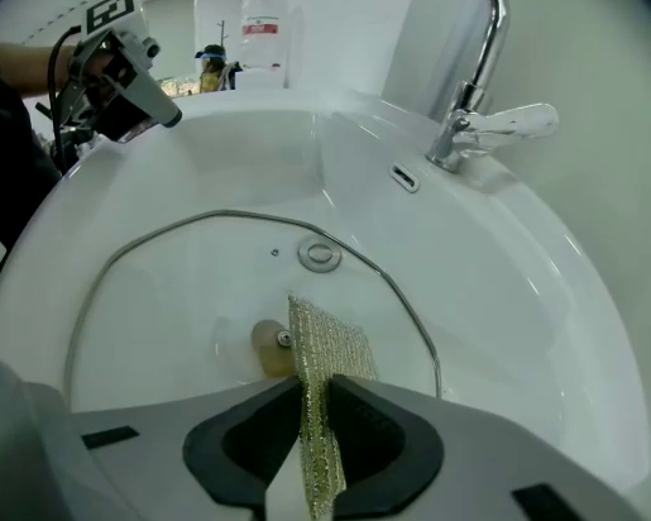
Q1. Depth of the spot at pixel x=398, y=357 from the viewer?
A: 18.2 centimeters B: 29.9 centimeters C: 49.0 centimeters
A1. A: 18.2 centimeters

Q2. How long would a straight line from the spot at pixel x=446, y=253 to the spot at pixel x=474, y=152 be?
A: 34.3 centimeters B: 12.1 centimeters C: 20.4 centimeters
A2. B: 12.1 centimeters

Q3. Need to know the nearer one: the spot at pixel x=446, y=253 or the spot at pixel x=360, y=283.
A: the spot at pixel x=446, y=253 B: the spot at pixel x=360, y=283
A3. A: the spot at pixel x=446, y=253

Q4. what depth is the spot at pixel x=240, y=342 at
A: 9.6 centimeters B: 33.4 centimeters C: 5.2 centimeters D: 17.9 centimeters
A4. D: 17.9 centimeters

